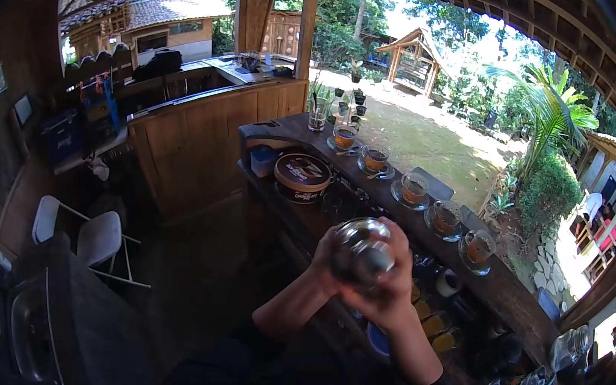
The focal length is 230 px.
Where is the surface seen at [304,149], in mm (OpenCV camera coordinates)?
(-16, -203, 1074)

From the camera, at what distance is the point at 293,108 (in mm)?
1755

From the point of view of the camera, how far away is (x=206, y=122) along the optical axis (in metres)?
1.328

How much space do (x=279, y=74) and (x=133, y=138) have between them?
116.6cm

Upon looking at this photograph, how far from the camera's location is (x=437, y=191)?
120.6cm

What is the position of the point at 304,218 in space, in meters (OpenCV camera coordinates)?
(-0.012, 0.092, 0.810)

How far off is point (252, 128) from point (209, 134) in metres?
0.671

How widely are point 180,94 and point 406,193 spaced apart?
259.1 centimetres

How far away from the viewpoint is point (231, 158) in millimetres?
1642

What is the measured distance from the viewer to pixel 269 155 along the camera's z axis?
0.844 meters

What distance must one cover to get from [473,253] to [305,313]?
496 millimetres

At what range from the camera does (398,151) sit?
3.852 m

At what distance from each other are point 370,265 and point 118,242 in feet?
4.652

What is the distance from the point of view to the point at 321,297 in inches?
13.08

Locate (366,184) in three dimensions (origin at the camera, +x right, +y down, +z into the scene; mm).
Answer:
(185, -26, 723)

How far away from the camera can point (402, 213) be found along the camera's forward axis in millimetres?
657

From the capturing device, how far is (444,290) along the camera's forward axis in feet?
1.940
